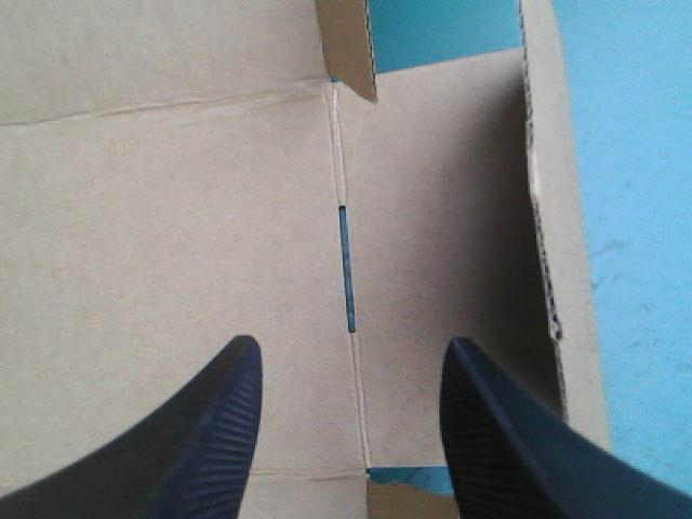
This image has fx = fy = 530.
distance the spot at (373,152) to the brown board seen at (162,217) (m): 0.110
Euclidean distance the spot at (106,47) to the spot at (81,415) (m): 0.179
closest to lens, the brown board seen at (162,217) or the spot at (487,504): spot at (487,504)
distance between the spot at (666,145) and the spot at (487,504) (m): 0.215
